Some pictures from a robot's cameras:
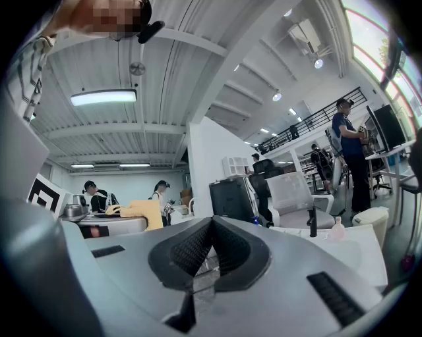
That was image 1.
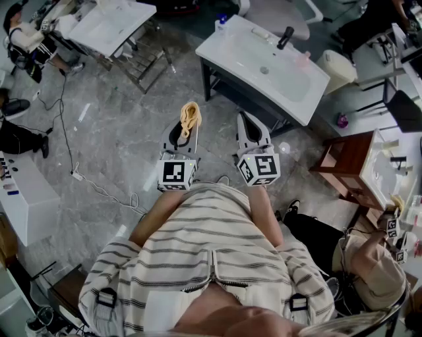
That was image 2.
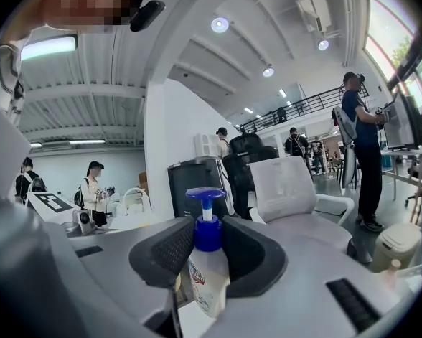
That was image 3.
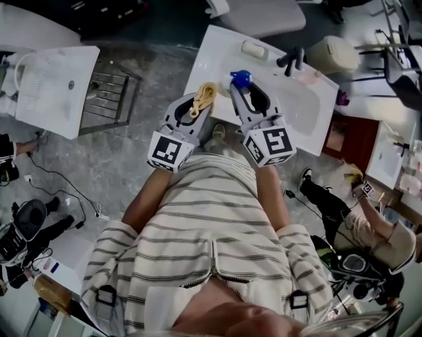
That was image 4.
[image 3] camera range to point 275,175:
0.74 m
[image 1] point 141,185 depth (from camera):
3.64 m
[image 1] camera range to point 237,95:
4.95 m
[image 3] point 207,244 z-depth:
0.10 m
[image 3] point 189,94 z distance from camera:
2.75 m
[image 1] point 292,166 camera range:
5.16 m
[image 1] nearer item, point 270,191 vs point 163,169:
Point 270,191
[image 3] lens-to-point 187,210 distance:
1.17 m
